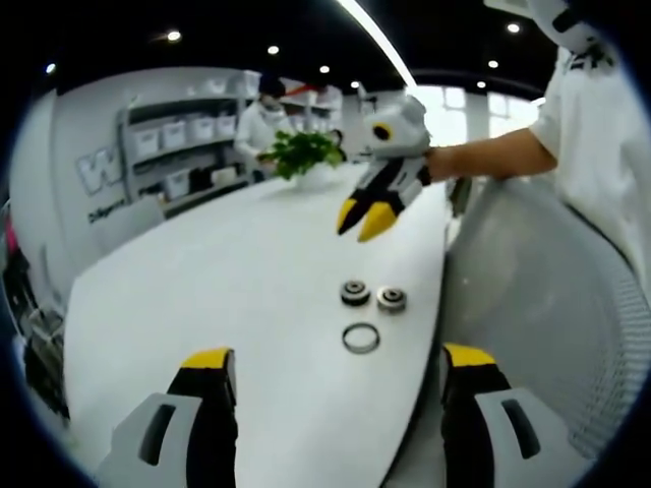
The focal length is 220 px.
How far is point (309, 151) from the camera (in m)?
0.85
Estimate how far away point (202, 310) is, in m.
0.30
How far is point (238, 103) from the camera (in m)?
1.96
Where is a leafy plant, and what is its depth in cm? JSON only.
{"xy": [295, 153], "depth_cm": 85.5}
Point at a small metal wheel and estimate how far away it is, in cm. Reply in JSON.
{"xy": [356, 295], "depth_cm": 29.1}
